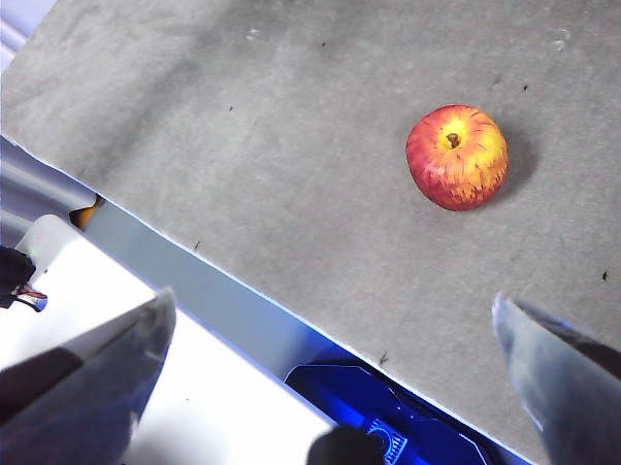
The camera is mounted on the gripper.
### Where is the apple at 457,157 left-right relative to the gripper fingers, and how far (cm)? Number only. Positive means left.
-8.1

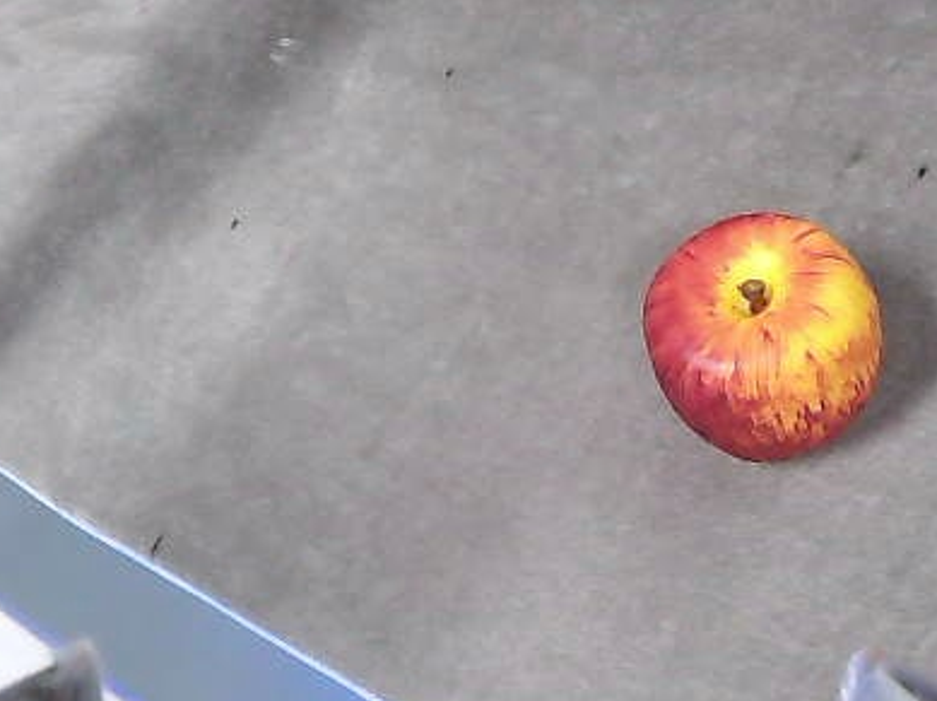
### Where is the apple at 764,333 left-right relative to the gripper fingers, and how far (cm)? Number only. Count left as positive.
-8.2

